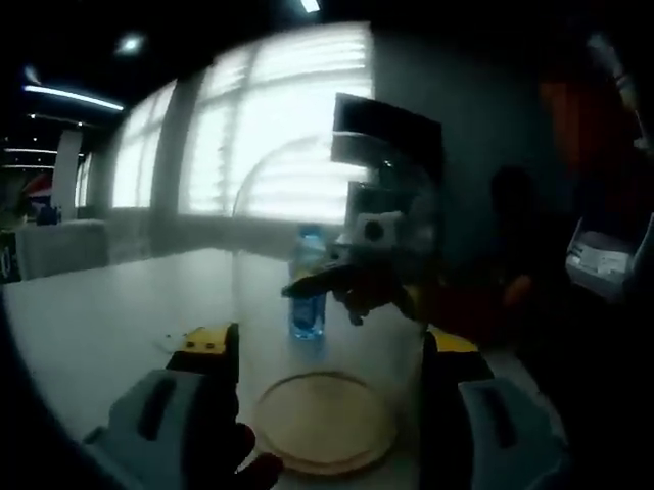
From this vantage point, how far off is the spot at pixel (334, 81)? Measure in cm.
It's roughly 126.1 centimeters from the lens.
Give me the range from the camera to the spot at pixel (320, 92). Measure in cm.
The depth is 129.0 centimeters.
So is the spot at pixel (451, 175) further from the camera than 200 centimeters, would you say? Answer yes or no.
no
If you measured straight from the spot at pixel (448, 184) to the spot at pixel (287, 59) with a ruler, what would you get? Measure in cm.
My estimate is 160.2 centimeters.
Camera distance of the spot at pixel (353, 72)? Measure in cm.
That's 122.5 centimeters.
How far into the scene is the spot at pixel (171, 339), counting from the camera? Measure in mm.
276 millimeters.
